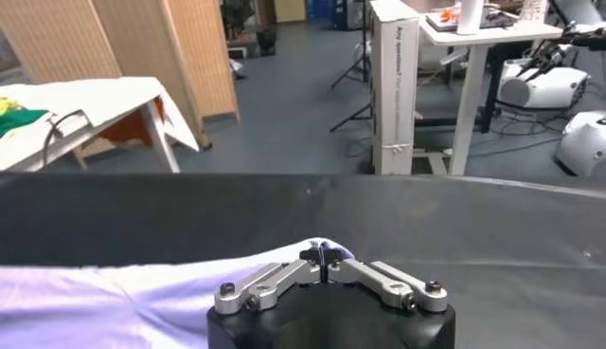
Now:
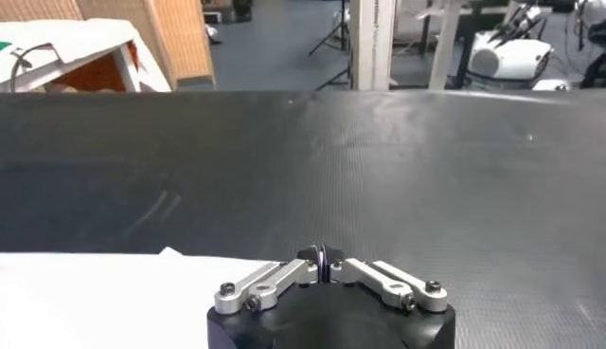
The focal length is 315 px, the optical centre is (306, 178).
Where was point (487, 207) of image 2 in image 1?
[590, 324]
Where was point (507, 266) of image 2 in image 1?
out of view
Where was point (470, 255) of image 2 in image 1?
out of view
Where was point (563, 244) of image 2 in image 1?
out of view
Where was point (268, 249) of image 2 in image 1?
out of view
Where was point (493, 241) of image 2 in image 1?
out of view
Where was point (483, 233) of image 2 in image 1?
out of view
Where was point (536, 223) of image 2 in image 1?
out of view
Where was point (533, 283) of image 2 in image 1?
out of view
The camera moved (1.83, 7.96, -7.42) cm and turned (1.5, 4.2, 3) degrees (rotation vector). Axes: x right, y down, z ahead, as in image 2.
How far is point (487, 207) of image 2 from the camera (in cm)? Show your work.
Match in image 1: (590, 324)
Lens distortion: small
Without the rotation = (590, 324) rotated by (-1.5, -4.2, -3) degrees = (560, 311)
Shift in y = 311 − 207 = 104 px
Pixels from centre = 311 − 178 = 133 px
Depth = (focal length × move down − pixels from centre × move ahead) / shift = (315 × 7.96 − 133 × (-7.42)) / 104 = (2507.4 − (-986.86)) / 104 = 3494.26 / 104 = 33.6 cm
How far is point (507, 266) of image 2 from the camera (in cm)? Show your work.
Match in image 1: out of view, so can't triangulate
Depth by eye ≈ 27.4 cm
